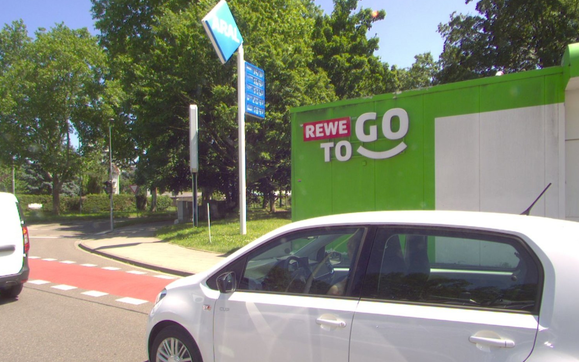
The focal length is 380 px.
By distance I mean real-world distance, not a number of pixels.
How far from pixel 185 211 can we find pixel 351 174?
18161 millimetres

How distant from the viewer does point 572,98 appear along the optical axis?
25.1 ft

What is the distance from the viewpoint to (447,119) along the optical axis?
852 centimetres

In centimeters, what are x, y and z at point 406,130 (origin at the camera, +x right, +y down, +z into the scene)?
(263, -107, 881)

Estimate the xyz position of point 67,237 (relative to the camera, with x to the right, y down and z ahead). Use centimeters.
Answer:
(-1110, 273, 1846)

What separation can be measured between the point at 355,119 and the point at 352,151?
2.50ft

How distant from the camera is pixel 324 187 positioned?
989 cm

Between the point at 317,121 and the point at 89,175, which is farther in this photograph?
the point at 89,175

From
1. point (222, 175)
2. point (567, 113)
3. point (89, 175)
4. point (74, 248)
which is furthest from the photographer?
point (89, 175)

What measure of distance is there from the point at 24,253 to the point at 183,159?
18.1 meters

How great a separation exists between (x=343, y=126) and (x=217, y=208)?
20610 mm

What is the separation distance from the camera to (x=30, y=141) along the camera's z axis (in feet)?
138

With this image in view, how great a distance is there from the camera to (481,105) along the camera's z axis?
26.9 ft

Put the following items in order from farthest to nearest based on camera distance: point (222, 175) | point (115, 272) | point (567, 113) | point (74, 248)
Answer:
point (222, 175)
point (74, 248)
point (115, 272)
point (567, 113)

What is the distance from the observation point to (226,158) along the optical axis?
83.7ft

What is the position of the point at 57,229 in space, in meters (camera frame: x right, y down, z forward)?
(-14.85, 2.98, 23.58)

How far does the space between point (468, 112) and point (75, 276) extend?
9166mm

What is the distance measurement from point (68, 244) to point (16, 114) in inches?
1007

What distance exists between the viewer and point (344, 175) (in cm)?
962

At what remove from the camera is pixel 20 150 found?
130ft

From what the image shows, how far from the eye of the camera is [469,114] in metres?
8.29

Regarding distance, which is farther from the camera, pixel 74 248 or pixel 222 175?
pixel 222 175

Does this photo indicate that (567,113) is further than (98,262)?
No
